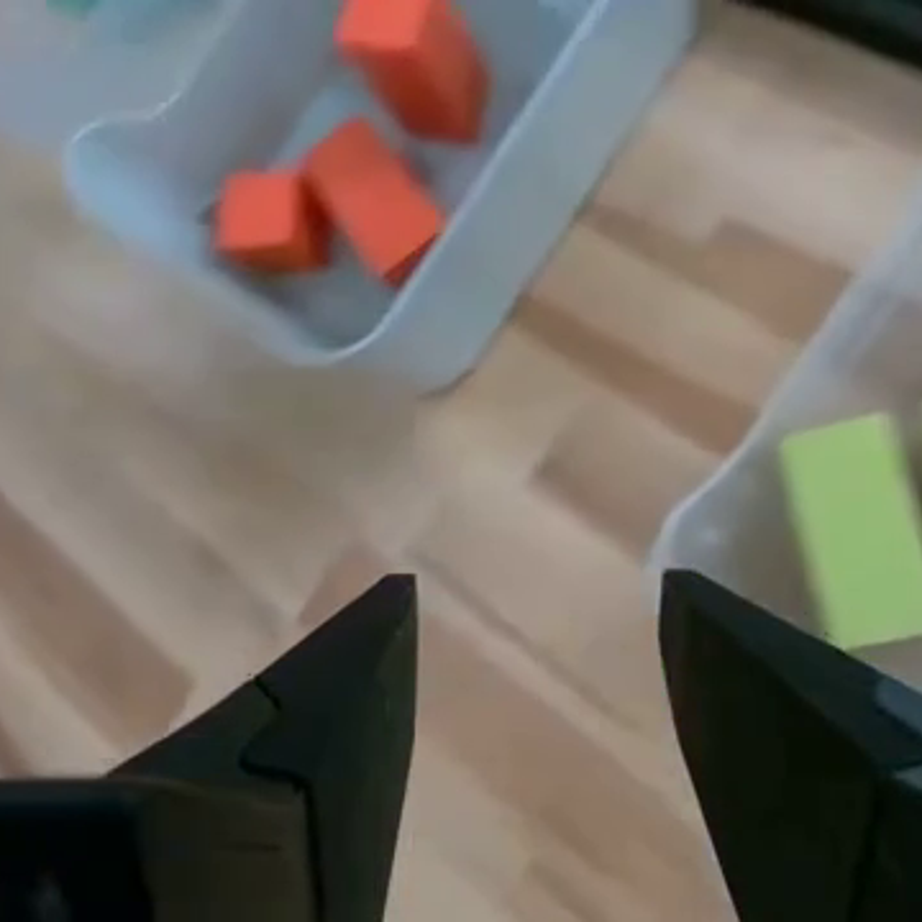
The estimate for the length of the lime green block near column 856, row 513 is 60 mm.
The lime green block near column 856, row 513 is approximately 32 mm in width.
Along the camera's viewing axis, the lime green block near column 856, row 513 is 227 mm out.
